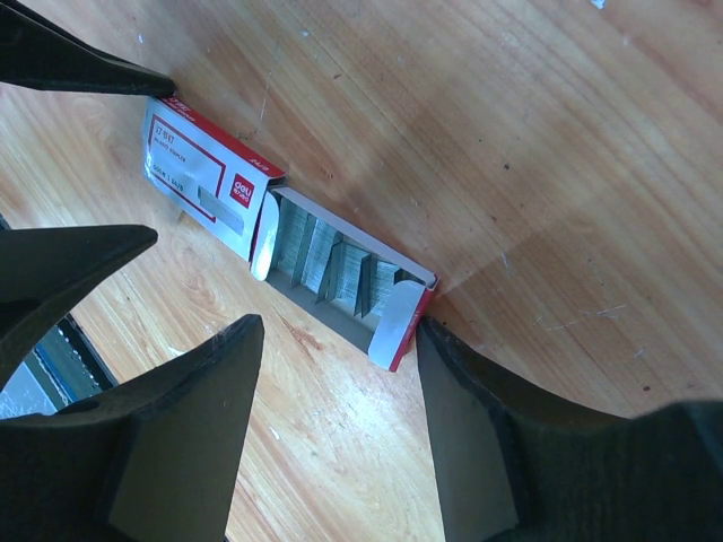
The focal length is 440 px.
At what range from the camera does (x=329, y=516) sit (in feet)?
0.747

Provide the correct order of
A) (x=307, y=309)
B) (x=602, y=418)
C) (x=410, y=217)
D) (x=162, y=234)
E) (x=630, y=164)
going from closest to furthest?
1. (x=602, y=418)
2. (x=630, y=164)
3. (x=410, y=217)
4. (x=307, y=309)
5. (x=162, y=234)

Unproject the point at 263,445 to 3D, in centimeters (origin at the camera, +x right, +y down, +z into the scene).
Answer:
(-5.2, 9.7, 24.0)

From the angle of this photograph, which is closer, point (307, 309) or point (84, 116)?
point (307, 309)

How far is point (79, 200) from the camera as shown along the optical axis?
26.2 cm

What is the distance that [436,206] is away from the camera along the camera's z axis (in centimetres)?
13.4

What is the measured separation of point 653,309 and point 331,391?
126 mm

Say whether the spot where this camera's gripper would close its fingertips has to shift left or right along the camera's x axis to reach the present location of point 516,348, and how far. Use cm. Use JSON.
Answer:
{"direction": "right", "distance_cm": 5.5}

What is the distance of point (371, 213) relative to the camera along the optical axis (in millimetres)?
148

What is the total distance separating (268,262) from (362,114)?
0.219ft

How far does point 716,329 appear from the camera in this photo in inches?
4.09

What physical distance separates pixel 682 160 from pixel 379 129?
7.9 centimetres

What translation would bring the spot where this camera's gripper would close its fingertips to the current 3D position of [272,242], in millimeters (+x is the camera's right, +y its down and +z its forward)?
(-25, -29, 15)

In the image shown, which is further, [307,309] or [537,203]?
[307,309]

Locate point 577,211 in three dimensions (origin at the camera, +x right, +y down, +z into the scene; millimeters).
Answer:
(56, -15, 112)

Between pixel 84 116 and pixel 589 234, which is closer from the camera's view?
pixel 589 234

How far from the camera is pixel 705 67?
0.294 feet

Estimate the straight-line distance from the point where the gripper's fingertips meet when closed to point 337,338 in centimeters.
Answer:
3.0

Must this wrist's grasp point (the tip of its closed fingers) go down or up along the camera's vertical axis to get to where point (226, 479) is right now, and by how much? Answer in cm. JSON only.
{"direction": "down", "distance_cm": 3.4}

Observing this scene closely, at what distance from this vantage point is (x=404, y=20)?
0.120m

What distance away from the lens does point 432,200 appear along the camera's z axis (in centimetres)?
13.4

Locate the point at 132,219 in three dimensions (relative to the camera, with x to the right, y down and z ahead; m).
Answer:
(-0.122, -0.026, 0.236)

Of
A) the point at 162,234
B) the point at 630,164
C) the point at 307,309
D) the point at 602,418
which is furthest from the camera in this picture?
the point at 162,234

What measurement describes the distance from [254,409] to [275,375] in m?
0.034

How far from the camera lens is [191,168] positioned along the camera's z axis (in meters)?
0.173

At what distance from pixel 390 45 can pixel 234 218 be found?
8.5 centimetres

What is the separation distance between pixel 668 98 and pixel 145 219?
224mm
